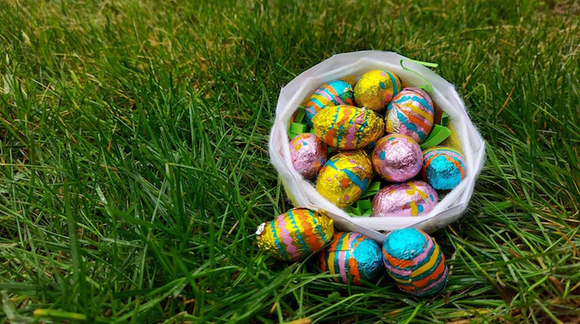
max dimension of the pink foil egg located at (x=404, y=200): 1.4 in
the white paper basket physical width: 4.1 in
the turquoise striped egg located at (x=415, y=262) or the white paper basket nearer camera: The turquoise striped egg
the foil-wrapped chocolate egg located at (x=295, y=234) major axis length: 1.5 in
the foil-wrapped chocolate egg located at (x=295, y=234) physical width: 1.0 in
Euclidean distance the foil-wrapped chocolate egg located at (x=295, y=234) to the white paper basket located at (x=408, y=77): 5.2 in
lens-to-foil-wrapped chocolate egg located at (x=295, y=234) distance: 12.0 in
